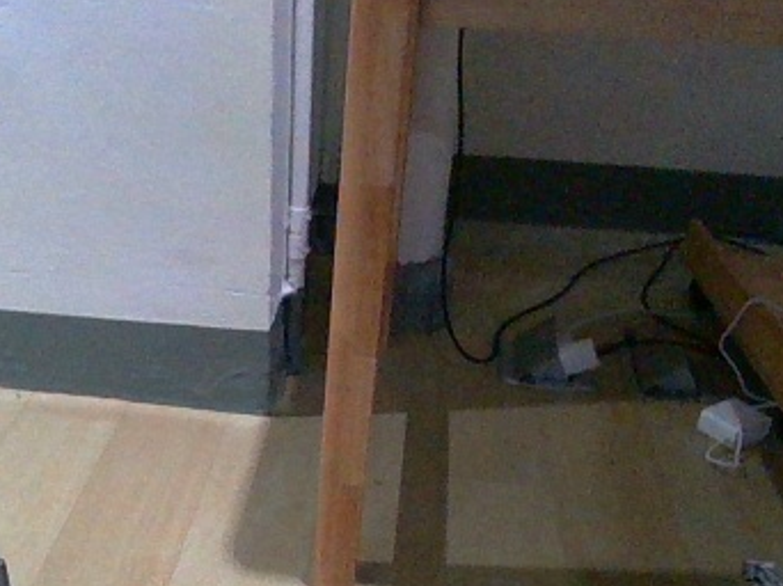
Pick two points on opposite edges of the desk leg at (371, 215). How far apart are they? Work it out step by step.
Actual size ≈ 4.5 cm
Opposite edges: (336, 213), (398, 217)
Apparent size = √((398 - 336)² + (217 - 213)²) = 62 px
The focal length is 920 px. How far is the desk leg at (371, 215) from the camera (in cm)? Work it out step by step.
Distance from the camera = focal length × actual size / apparent size = 920 × 4.5 / 62 = 66.8 cm
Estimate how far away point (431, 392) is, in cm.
113.2
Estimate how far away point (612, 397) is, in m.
1.14
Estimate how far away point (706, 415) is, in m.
1.05
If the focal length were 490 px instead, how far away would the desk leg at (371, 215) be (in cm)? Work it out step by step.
Distance from the camera = focal length × actual size / apparent size = 490 × 4.5 / 62 = 35.6 cm
